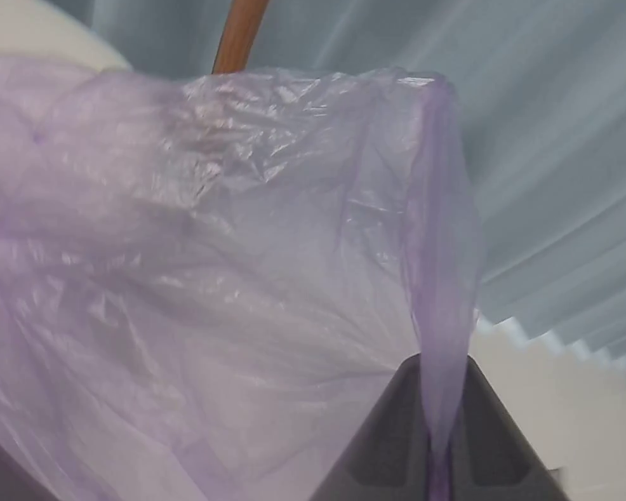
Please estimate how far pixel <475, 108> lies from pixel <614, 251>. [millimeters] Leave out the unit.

471

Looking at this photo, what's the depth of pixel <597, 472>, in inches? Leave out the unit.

28.9

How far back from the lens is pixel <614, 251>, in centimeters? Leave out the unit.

49.9

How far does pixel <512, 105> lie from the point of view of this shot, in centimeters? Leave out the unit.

34.4

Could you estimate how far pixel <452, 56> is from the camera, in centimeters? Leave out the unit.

31.4

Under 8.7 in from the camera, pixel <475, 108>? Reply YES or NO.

NO.

